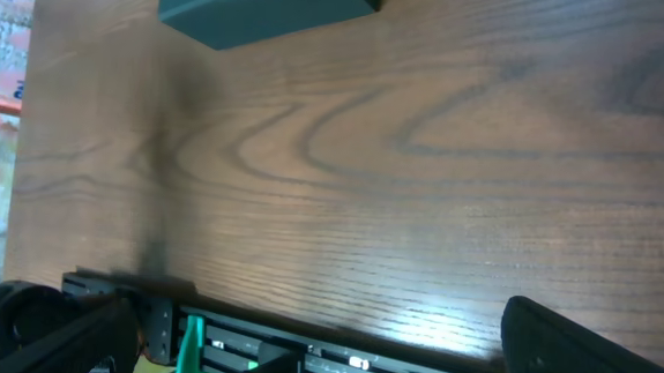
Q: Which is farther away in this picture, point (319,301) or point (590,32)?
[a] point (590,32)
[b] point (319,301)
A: [b] point (319,301)
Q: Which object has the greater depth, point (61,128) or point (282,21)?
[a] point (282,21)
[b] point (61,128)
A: [b] point (61,128)
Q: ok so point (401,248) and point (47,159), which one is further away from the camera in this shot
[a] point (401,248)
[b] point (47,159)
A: [b] point (47,159)
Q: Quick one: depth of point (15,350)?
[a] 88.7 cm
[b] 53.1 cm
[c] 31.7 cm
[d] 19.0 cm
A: [c] 31.7 cm
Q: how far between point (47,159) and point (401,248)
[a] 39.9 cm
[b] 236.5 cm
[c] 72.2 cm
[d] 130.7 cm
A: [c] 72.2 cm
